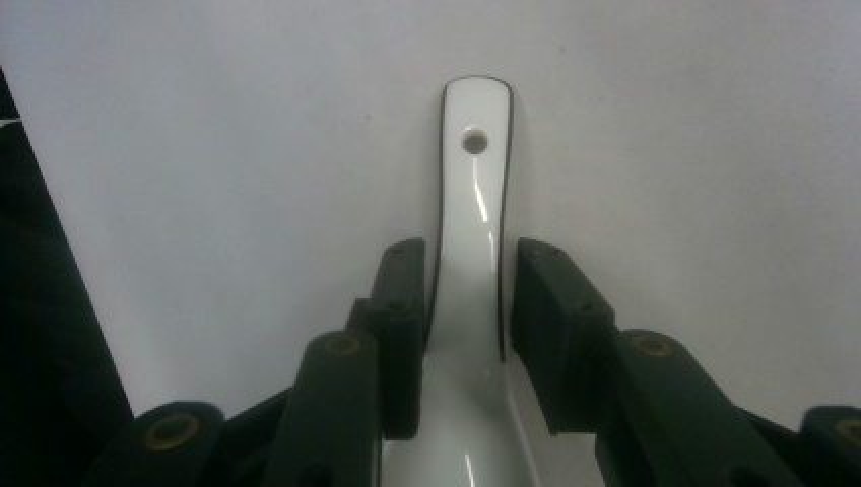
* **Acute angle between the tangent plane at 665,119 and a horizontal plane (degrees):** 0 deg
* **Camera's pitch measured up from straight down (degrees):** 5 deg
